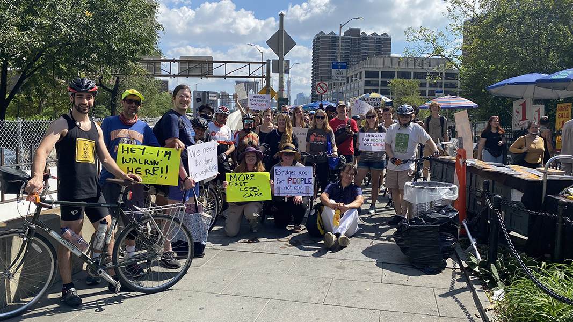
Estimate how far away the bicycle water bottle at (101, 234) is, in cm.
424.6
